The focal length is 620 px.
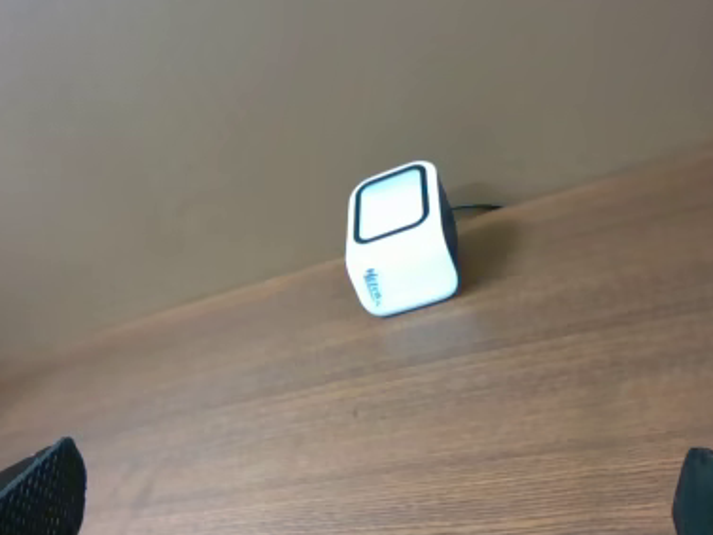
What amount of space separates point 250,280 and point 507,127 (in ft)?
1.169

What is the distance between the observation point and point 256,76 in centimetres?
61.2

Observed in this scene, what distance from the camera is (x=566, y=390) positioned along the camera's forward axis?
0.366 meters

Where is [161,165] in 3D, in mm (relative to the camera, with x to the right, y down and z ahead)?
(-218, -115, 695)

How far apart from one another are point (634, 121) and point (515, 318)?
0.240 meters

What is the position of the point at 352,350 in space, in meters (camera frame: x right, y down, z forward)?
(-0.002, 0.070, 0.518)

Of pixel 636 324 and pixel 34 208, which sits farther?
pixel 34 208

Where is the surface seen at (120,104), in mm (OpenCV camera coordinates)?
(-255, -176, 666)

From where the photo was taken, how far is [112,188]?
2.388ft

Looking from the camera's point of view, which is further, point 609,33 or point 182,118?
point 182,118

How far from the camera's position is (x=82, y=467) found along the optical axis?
0.097 metres

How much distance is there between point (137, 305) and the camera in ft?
2.687

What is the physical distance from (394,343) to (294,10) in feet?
1.059

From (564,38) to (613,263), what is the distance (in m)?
0.211

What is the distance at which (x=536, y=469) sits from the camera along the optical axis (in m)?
0.328

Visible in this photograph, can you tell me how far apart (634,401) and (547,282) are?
149mm

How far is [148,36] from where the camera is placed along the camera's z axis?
0.617 meters

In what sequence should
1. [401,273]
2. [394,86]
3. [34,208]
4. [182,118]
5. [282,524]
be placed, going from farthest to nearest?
[34,208], [182,118], [394,86], [401,273], [282,524]

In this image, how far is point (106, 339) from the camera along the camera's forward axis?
2.664 feet

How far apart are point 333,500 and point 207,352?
30.6 cm

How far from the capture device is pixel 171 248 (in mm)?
756

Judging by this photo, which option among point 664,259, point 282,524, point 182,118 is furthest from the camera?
point 182,118
